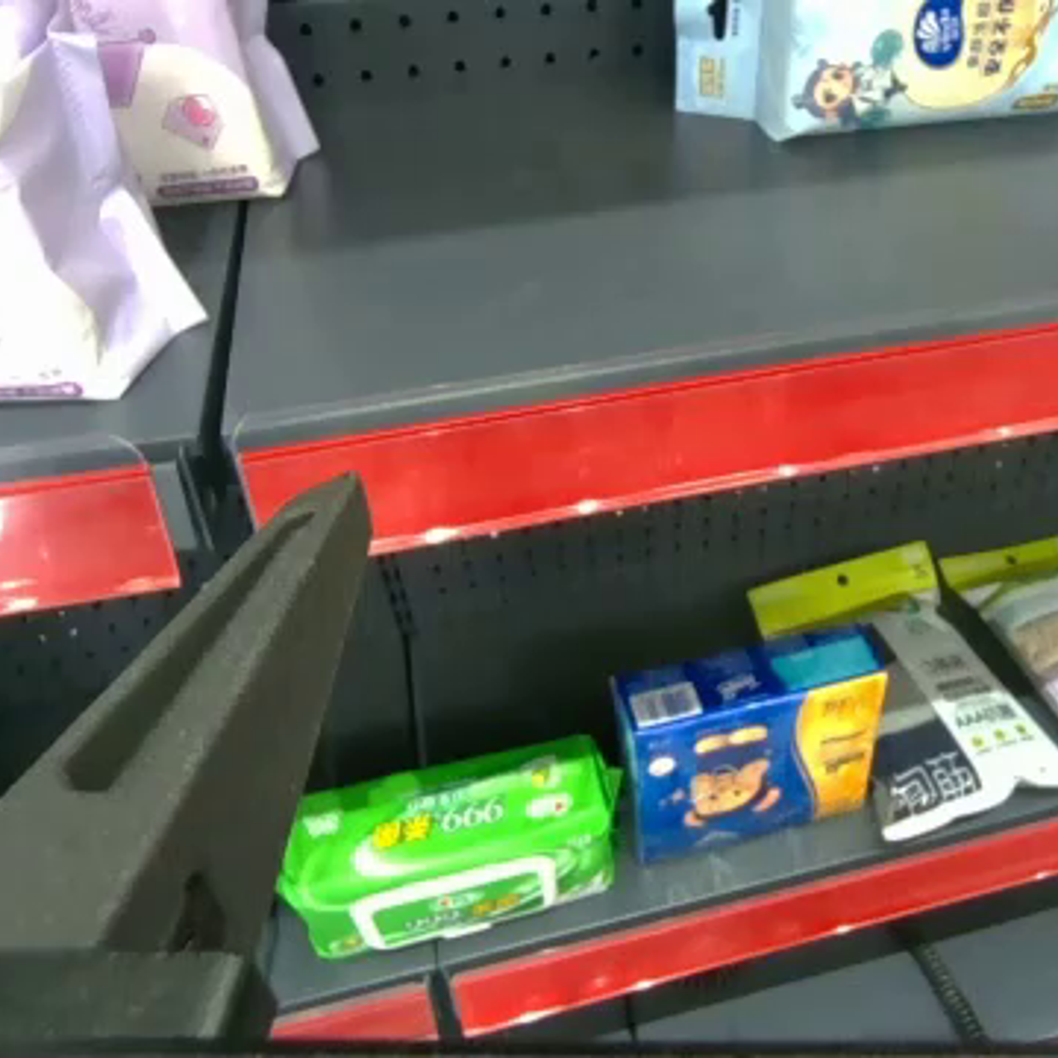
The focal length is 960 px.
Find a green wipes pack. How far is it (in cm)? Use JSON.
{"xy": [442, 850], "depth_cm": 54.4}
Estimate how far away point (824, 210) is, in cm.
41.2
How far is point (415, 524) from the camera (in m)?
0.317
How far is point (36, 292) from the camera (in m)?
0.291
